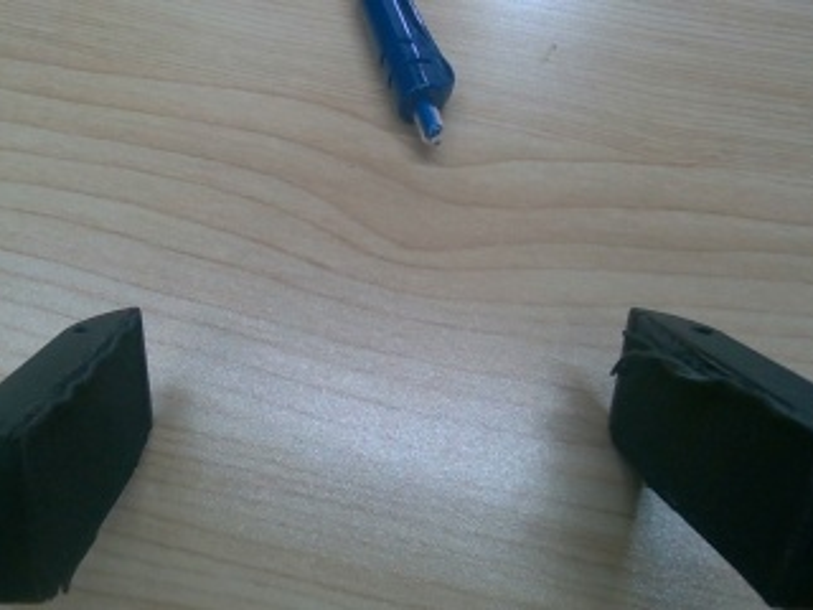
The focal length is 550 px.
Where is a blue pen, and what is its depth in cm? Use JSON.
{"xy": [417, 67], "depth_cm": 13.0}
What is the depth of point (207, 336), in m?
0.109
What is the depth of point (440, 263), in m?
0.116
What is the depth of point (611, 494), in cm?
9.5
